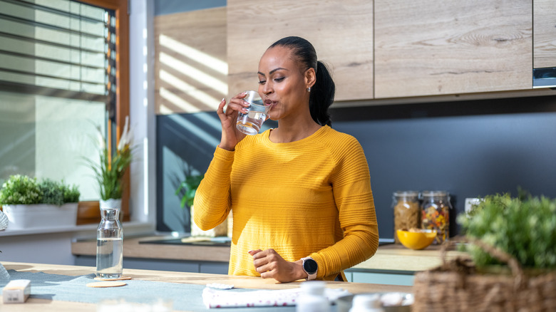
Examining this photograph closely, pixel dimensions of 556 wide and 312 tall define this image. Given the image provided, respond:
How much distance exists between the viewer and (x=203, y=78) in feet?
11.8

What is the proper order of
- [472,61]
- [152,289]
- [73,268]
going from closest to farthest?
[152,289] < [73,268] < [472,61]

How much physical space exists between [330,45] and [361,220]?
1.38m

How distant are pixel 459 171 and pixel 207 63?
1.58 m

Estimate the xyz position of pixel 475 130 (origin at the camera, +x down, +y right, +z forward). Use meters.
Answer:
(-0.12, 0.97, 2.97)

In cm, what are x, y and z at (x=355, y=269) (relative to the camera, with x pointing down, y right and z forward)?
(50, 34, 262)

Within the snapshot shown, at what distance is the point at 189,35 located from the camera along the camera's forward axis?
367cm

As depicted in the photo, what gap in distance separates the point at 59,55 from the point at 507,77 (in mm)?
2325

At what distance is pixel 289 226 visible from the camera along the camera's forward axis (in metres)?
1.74

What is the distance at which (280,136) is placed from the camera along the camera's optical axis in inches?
75.2

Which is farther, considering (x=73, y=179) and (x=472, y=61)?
(x=73, y=179)

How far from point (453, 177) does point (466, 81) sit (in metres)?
0.60

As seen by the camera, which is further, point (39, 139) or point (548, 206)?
point (39, 139)

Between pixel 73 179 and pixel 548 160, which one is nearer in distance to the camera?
pixel 548 160

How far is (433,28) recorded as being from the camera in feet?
8.75

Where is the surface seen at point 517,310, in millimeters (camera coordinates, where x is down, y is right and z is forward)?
(215, 334, 839)

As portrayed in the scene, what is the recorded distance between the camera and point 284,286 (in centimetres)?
145

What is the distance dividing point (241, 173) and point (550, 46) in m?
1.45

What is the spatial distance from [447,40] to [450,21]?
3.2 inches

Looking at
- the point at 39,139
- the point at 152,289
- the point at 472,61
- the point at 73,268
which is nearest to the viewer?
the point at 152,289

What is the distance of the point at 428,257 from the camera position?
250 centimetres

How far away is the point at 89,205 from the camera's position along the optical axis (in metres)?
3.46

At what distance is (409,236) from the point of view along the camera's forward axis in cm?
268
